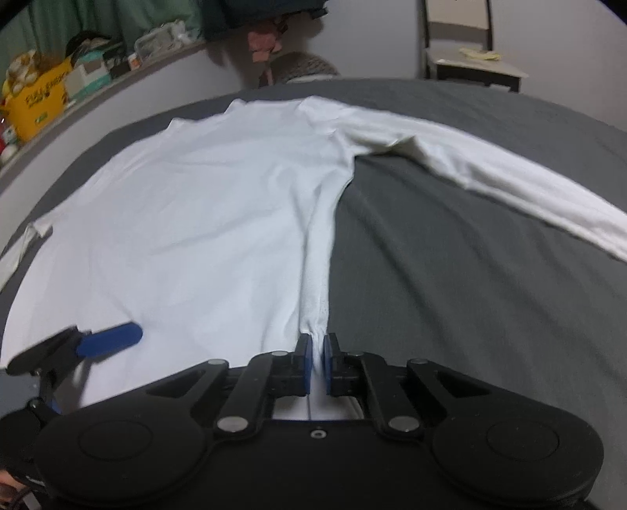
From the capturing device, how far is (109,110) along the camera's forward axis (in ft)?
2.09

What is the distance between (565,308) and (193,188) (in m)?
0.37

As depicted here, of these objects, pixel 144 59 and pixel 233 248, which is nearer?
pixel 233 248

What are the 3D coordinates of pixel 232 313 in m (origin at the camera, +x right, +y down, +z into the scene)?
(-0.061, 0.029, 0.197)

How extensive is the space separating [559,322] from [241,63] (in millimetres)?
1701

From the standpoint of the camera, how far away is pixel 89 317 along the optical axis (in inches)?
8.24

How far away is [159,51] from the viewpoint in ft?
2.84

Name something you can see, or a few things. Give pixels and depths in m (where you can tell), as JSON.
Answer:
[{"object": "dark grey bed sheet", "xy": [450, 274], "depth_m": 0.186}, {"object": "yellow bag", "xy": [35, 98]}, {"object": "white long-sleeved shirt", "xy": [204, 219], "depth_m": 0.262}, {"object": "chair", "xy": [450, 57], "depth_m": 0.872}]

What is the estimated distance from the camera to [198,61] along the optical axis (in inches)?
38.83

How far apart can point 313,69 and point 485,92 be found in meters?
1.24

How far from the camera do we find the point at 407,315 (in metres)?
0.17

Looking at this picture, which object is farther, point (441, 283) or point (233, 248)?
point (233, 248)

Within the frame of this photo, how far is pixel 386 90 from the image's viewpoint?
1.383 feet

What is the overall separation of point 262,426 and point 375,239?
177 millimetres

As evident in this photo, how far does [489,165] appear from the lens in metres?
0.24

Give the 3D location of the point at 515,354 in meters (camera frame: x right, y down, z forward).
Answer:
(0.120, 0.051, 0.143)

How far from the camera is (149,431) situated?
4.9 cm
